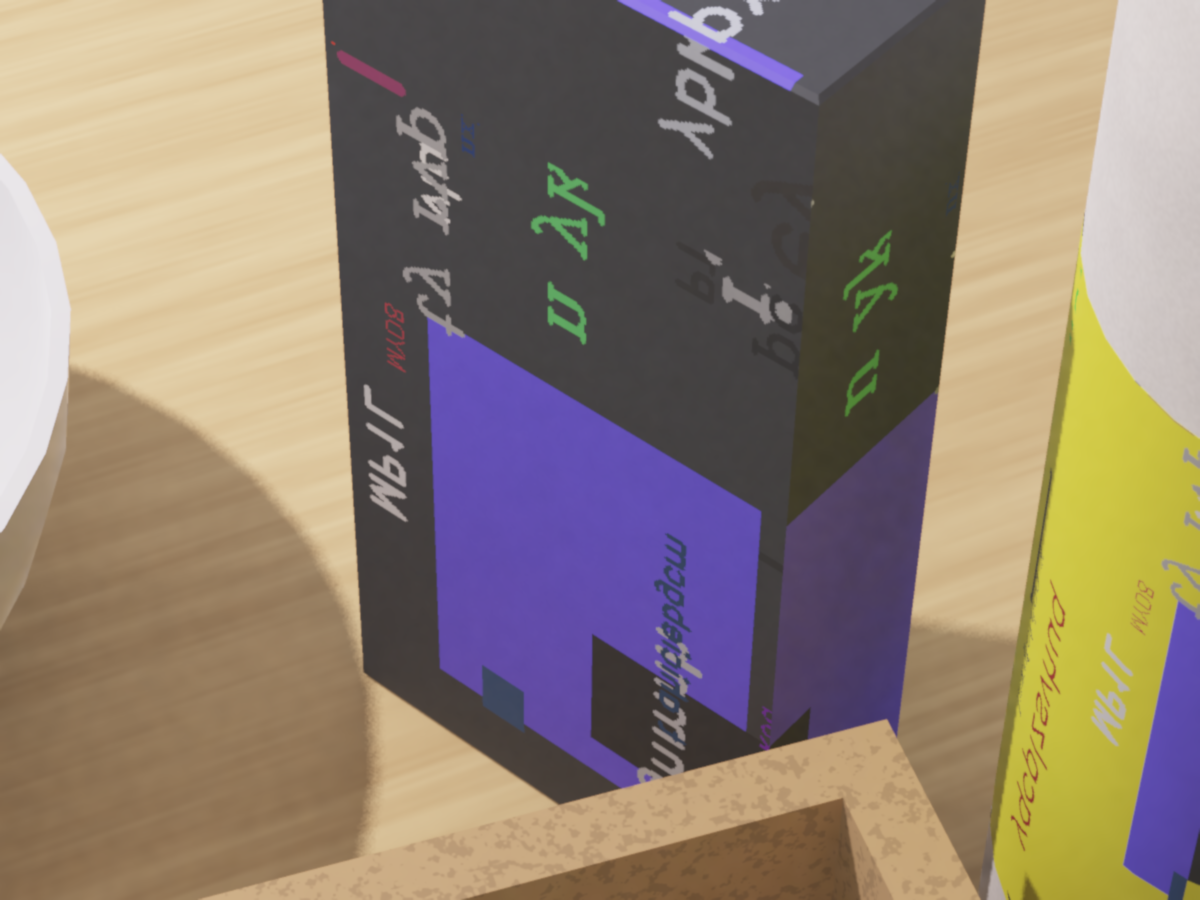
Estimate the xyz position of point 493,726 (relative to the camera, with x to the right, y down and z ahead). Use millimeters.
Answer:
(-18, 46, 538)

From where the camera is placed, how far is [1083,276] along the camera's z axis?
1.318 feet

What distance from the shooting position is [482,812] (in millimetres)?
537

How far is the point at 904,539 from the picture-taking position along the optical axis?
48.9 centimetres

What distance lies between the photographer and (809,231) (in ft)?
1.353

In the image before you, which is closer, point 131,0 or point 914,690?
point 914,690

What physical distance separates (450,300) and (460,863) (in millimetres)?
86

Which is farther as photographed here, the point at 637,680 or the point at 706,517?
the point at 637,680

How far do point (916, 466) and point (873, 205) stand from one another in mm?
66

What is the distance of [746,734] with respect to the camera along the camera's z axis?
19.22 inches

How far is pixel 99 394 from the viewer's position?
60.5 cm

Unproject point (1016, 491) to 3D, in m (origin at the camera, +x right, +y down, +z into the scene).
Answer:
(0.075, 0.008, 0.590)

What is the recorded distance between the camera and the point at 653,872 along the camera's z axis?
1.453 feet

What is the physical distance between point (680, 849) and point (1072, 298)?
3.65 inches

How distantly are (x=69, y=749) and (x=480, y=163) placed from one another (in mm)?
149

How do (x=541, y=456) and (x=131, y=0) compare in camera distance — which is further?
(x=131, y=0)

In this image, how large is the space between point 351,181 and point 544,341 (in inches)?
1.50

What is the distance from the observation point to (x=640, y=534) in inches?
18.77

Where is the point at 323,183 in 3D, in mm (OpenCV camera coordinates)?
(-55, -53, 647)

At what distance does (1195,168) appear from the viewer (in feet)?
1.184

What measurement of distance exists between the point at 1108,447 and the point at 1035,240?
24.2 cm

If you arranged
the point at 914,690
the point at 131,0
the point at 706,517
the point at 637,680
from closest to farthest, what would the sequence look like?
the point at 706,517 < the point at 637,680 < the point at 914,690 < the point at 131,0

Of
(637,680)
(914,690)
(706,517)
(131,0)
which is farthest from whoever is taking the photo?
(131,0)
